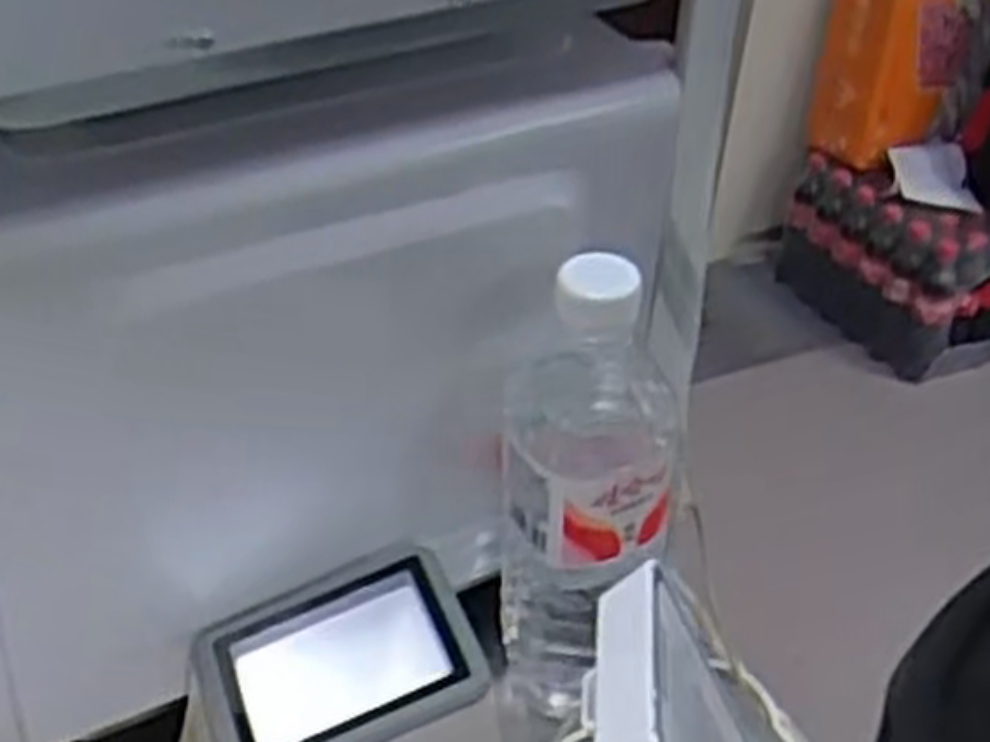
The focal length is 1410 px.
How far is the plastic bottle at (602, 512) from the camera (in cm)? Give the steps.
Opposite edges: (573, 255), (573, 717)
Physical size ≈ 19.6 cm
Apparent size = 717 - 255 = 462 px
Distance from the camera = focal length × physical size / apparent size = 1410 × 19.6 / 462 = 59.8 cm
